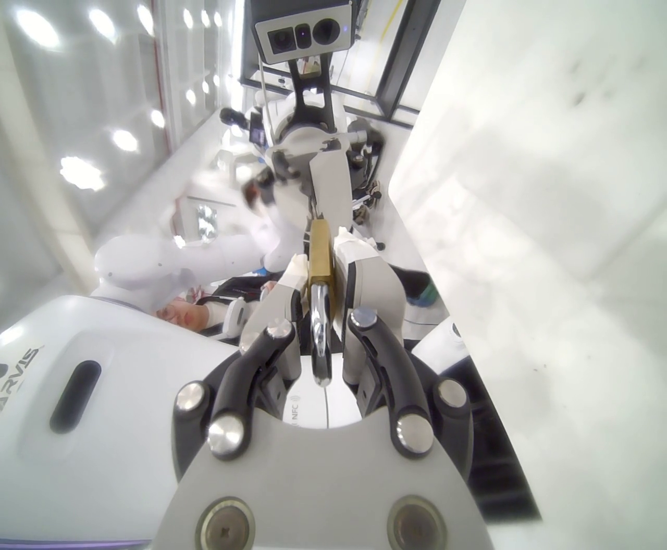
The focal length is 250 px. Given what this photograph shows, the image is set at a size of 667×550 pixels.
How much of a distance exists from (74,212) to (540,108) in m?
4.655

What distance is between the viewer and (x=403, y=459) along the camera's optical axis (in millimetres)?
54

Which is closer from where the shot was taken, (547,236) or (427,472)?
(427,472)

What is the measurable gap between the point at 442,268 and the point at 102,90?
4.864 metres

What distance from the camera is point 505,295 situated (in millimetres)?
249

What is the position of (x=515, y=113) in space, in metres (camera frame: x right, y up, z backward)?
(0.200, 0.166, -0.259)

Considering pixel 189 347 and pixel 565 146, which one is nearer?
pixel 565 146

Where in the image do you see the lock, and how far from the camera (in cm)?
[318, 265], 9.7 cm

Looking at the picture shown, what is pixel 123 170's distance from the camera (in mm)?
3745

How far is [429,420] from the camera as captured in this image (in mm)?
61

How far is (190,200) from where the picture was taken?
4.437 m

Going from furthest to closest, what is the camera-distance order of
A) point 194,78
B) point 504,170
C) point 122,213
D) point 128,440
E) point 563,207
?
1. point 194,78
2. point 122,213
3. point 504,170
4. point 128,440
5. point 563,207

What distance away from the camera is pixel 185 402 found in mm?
68

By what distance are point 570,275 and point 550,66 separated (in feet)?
0.667

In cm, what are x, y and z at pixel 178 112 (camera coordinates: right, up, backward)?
(-275.3, 275.2, -433.4)

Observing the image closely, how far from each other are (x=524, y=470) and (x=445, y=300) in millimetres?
190

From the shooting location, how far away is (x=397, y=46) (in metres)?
1.160

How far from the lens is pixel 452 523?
1.79 inches
